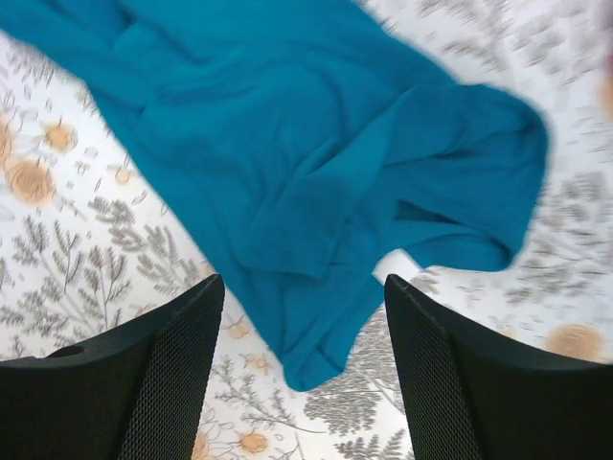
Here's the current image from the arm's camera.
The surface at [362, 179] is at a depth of 20.1 centimeters.
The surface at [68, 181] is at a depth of 25.4 centimeters.
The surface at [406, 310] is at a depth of 11.6 centimeters.
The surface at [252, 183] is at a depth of 24.0 centimeters.
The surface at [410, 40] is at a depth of 23.9 centimeters.
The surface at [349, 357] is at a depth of 27.5 centimeters.
